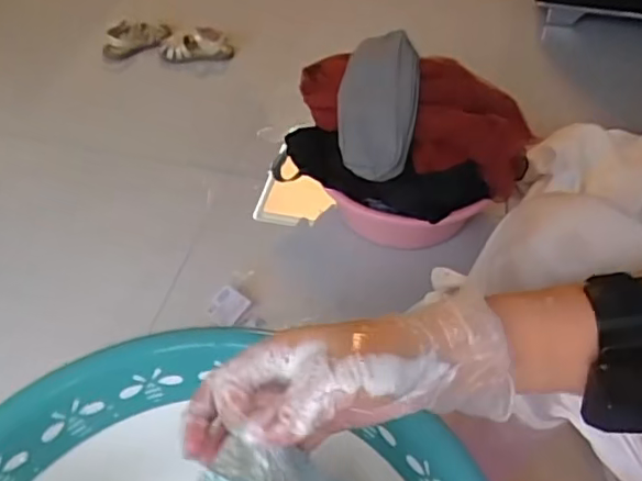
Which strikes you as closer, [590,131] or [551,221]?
[551,221]

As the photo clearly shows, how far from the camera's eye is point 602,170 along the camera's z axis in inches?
44.63

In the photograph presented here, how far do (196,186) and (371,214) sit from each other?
347 mm

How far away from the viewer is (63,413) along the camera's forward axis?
17.56 inches

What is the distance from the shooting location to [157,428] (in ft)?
1.73

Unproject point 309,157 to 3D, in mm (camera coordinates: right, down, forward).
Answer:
(-16, -130, 1025)

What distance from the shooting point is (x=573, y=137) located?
1165 millimetres

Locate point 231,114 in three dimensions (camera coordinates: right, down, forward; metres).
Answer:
(-0.168, -0.238, 1.251)

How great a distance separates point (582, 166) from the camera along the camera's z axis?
113.4cm

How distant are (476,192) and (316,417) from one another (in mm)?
726

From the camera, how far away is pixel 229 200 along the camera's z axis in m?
1.12

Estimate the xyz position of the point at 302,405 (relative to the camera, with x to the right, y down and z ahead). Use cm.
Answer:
(-0.8, 7.9, 30.1)

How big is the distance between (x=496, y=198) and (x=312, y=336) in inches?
28.88

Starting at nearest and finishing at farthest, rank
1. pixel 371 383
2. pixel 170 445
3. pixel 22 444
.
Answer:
pixel 371 383, pixel 22 444, pixel 170 445

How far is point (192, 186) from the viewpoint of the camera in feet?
3.76

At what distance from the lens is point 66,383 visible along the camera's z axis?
1.465 ft

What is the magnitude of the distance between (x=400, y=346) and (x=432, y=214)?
25.50 inches

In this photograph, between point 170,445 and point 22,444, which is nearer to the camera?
point 22,444

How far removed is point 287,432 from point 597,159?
100.9 centimetres

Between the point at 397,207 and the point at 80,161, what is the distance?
58.8 centimetres

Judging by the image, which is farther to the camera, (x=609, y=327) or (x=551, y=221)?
(x=551, y=221)

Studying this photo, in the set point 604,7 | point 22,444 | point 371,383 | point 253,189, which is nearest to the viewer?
point 371,383

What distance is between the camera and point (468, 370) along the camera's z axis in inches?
13.11
